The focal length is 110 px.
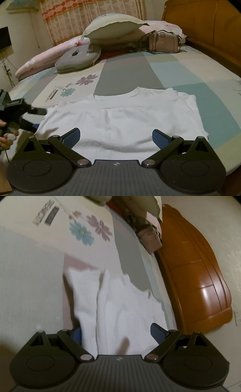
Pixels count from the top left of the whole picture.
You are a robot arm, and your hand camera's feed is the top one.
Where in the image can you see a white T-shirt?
(128, 114)

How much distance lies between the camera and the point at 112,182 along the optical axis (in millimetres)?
42

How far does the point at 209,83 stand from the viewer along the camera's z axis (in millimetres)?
309

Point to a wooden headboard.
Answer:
(203, 25)

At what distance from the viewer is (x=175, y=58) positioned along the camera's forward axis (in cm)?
53.5

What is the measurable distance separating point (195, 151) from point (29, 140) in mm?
125

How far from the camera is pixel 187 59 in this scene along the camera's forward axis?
51.2 centimetres

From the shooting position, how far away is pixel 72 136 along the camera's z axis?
109 mm

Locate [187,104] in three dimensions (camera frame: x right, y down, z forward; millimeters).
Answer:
(183, 1, 251)

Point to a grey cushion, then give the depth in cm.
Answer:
(78, 58), 63.6 cm

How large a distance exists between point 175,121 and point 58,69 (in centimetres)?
74.3

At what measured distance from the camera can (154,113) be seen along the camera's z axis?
254mm

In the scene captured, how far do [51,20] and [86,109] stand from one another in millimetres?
2814

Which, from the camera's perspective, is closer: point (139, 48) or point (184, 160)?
point (184, 160)

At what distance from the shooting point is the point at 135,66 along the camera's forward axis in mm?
525

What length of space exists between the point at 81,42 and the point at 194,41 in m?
0.94

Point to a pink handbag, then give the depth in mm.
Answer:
[163,41], 611 mm

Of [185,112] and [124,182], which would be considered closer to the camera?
[124,182]

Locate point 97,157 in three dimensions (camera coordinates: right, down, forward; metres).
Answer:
(-0.038, 0.105, 0.202)

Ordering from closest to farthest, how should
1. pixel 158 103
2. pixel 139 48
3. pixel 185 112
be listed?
1. pixel 185 112
2. pixel 158 103
3. pixel 139 48

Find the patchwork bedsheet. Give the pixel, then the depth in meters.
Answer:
(123, 71), 0.503 meters

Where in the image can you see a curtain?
(84, 18)

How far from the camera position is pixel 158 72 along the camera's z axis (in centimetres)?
43.9
